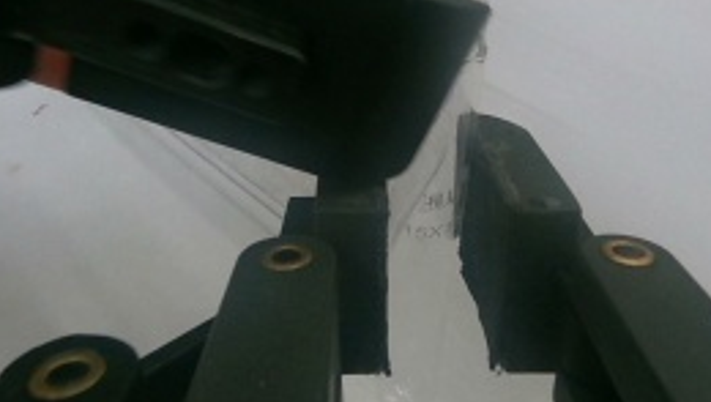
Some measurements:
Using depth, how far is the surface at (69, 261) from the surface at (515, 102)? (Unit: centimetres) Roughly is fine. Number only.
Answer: 20
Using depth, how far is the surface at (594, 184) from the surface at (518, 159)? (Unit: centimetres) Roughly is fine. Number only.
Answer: 17
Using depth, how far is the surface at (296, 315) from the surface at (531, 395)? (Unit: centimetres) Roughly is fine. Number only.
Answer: 14
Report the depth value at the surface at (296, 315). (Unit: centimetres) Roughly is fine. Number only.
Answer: 6
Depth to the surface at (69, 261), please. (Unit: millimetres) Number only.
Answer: 227
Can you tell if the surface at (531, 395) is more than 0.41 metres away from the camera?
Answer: no
